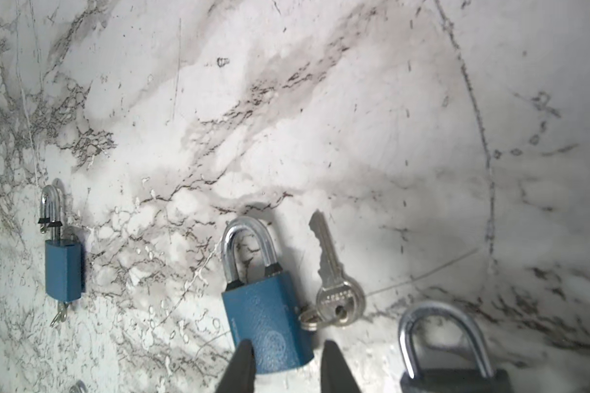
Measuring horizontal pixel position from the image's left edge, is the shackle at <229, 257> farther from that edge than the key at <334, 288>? No
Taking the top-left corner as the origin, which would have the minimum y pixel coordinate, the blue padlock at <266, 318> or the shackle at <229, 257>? The shackle
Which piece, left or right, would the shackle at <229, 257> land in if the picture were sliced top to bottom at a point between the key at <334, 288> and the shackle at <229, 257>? Left
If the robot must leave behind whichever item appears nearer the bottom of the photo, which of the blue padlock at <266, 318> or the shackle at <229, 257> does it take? The shackle
